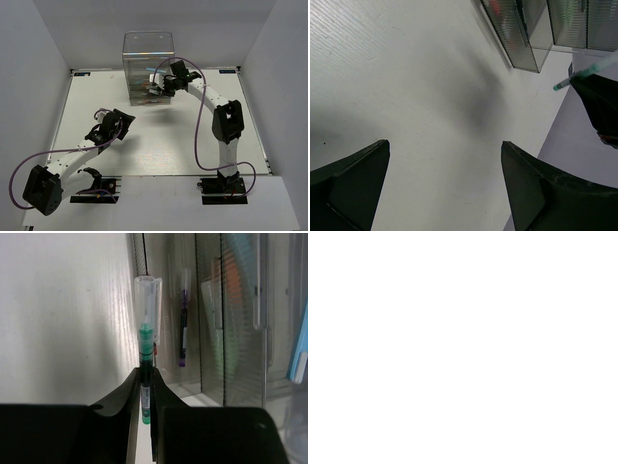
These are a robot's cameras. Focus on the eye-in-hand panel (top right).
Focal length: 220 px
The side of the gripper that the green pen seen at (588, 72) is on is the right.
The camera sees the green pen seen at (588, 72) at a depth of 26.2 cm.
